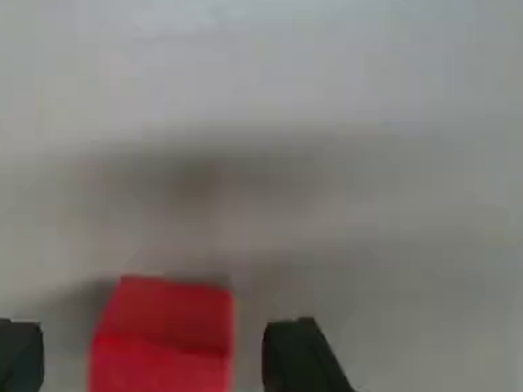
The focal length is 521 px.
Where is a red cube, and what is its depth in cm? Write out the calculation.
Pixel: (158, 372)
Edge pixels: (88, 363), (231, 380)
Apparent size = √((231 − 88)² + (380 − 363)²) = 144 px
Actual size ≈ 4.6 cm
Distance from the camera = focal length × actual size / apparent size = 521 × 4.6 / 144 = 16.6 cm
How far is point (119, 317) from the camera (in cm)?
18.1
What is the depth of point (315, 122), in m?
0.204
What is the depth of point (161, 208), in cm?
21.4
